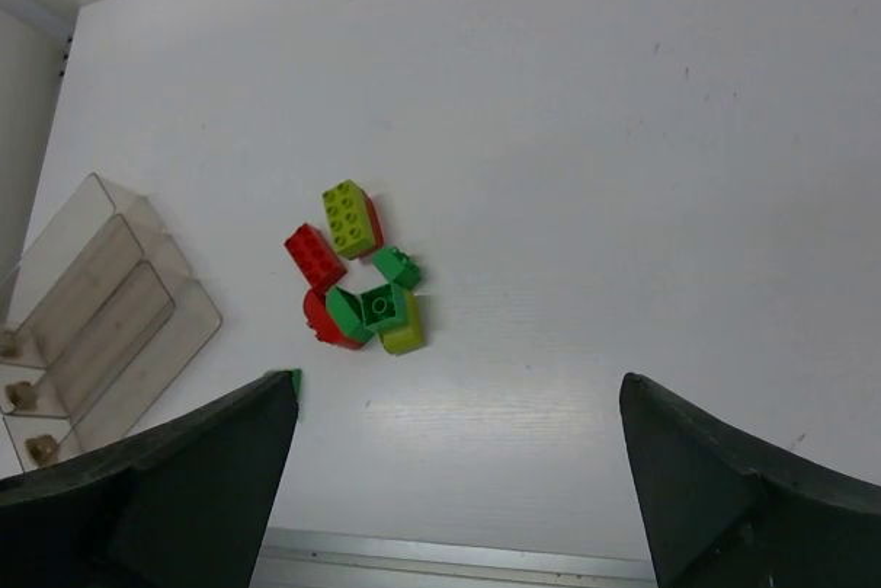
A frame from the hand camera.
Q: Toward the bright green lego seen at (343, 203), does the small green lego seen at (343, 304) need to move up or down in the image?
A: up
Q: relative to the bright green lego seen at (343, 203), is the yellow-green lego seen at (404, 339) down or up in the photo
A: down
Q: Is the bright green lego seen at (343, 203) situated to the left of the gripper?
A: Yes.
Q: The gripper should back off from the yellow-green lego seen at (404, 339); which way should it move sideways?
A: right
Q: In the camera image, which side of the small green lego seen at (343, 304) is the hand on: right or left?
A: right
